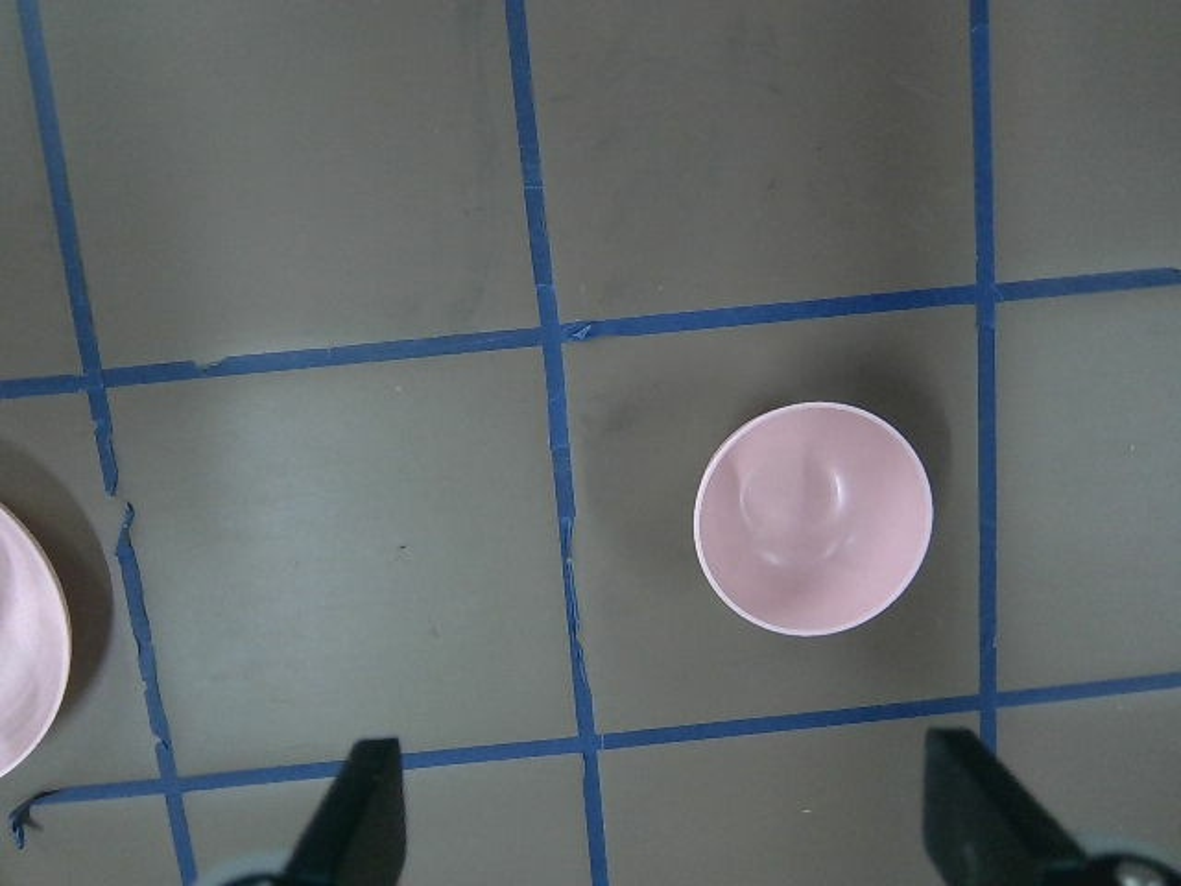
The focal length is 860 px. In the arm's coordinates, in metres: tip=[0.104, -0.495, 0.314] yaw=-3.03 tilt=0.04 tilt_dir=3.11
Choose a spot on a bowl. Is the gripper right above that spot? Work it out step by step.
Bowl: pixel (814, 512)
Going straight down, the gripper lands at: (599, 488)
Error right in the image: about 0.118 m
Error up in the image: about -0.016 m
Image right, in the arm's axes = (cos(yaw), sin(yaw)) = (cos(-3.03), sin(-3.03)) = (-0.994, -0.111)
Image up, in the arm's axes = (-sin(yaw), cos(yaw)) = (0.111, -0.994)
Move = error right * image right + error up * image up = 0.118 * (-0.994, -0.111) + (-0.016) * (0.111, -0.994) = (-0.119, 0.003) m
Target = tip + move = (0.104, -0.495) + (-0.119, 0.003) = (-0.015, -0.492) m
Length of the move = sqrt((-0.119)^2 + 0.003^2) = 0.119 m
Lined up (within 0.02 m)? 0.119 >= 0.02, so no
